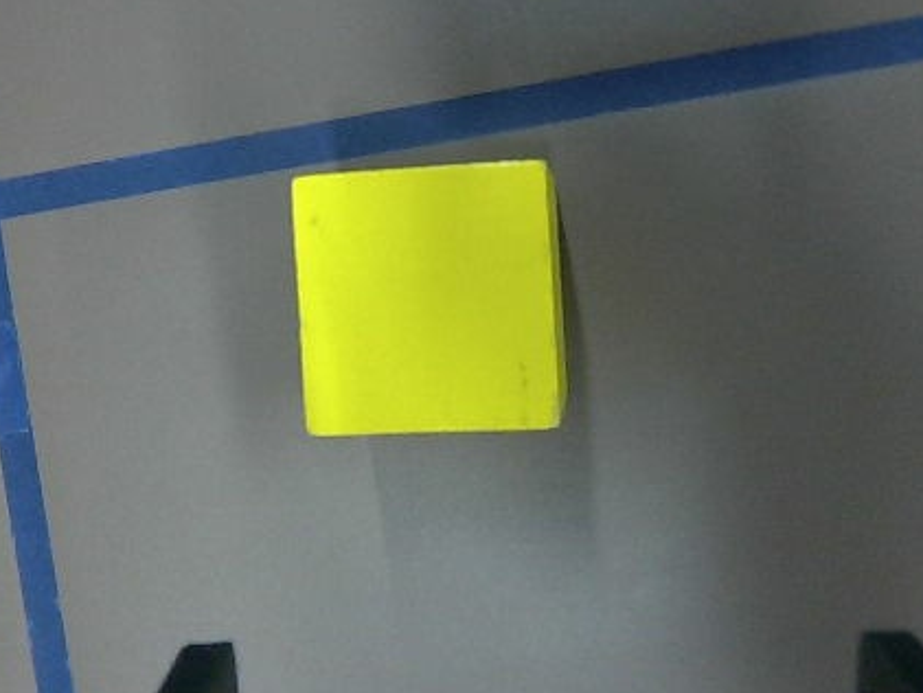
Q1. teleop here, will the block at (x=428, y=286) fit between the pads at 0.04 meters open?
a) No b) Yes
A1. a)

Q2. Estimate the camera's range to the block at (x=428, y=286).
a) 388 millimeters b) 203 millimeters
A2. b)

